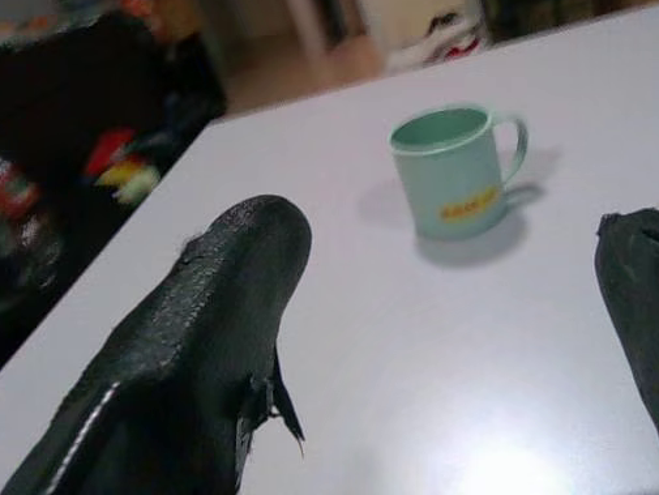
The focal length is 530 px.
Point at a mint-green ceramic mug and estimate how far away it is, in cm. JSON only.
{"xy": [449, 200], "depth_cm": 37.2}
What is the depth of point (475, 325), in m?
0.324
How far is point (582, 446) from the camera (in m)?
0.242
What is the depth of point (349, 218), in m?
0.463
